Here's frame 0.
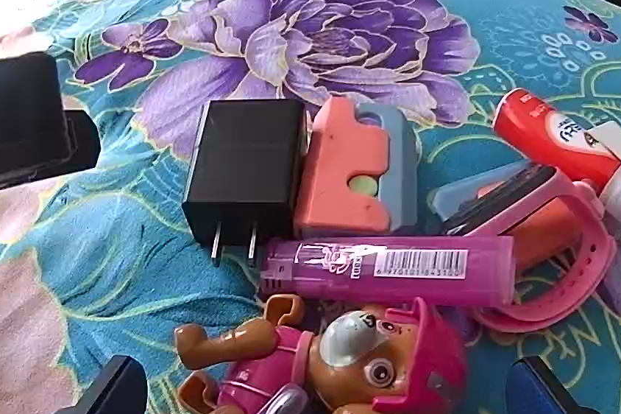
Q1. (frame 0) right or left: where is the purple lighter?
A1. Right.

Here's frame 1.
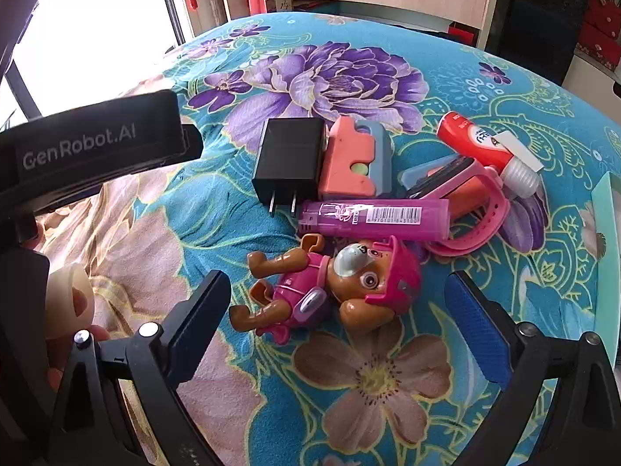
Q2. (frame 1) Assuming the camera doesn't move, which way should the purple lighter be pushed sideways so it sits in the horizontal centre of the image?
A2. Left.

